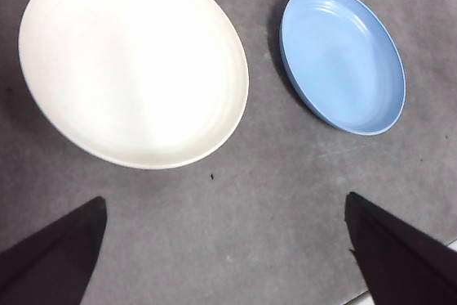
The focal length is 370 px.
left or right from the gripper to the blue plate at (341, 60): Right
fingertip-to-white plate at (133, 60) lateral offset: Left by 8.8 cm
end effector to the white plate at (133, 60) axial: 23.6 cm
